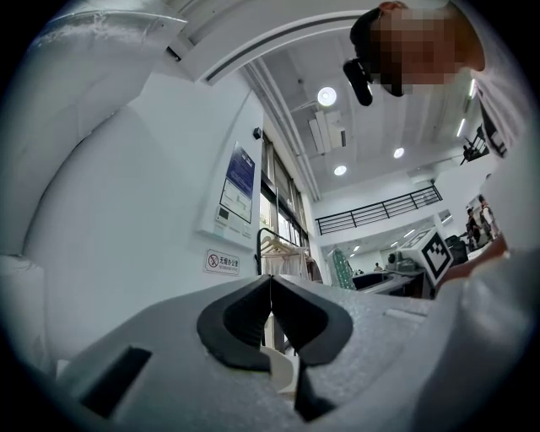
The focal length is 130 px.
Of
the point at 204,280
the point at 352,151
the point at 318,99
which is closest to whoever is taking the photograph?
the point at 204,280

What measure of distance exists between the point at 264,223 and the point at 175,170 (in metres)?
1.610

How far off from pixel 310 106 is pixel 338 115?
3.419 feet

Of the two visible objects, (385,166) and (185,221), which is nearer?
(185,221)

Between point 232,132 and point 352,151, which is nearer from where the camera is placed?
point 232,132

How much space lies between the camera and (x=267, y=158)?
3221 mm

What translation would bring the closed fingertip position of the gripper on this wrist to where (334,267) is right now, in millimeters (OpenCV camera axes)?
(80, 22, 47)

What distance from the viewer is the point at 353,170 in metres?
5.613

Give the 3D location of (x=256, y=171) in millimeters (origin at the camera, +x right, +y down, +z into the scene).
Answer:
(-138, -440, 1304)

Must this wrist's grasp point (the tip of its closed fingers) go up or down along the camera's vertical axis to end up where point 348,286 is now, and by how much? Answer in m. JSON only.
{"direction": "down", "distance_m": 0.042}

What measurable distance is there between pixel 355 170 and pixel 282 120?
4.695 meters

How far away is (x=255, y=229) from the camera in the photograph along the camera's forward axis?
3.231 ft

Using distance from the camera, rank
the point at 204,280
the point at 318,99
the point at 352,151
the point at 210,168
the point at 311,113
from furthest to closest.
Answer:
1. the point at 352,151
2. the point at 311,113
3. the point at 318,99
4. the point at 210,168
5. the point at 204,280

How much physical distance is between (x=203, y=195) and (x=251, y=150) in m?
0.913

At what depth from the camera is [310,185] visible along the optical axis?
5982mm

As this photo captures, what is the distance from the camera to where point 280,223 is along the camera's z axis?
8.614 ft

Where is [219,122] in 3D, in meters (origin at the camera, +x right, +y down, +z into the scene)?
(-0.430, -0.778, 0.918)

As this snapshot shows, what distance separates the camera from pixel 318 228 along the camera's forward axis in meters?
6.189

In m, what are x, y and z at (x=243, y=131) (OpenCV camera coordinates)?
(-0.293, -0.908, 1.251)

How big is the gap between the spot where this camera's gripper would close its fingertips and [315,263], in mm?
1646

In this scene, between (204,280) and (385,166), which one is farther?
(385,166)

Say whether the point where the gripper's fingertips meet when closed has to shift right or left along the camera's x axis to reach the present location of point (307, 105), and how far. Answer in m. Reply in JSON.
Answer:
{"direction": "right", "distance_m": 1.197}

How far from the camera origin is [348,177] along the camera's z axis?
19.550 feet

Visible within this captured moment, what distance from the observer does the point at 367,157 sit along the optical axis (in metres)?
5.027

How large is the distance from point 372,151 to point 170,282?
24.723 feet

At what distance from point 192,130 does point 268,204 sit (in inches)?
73.08

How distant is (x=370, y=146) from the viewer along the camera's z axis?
4541mm
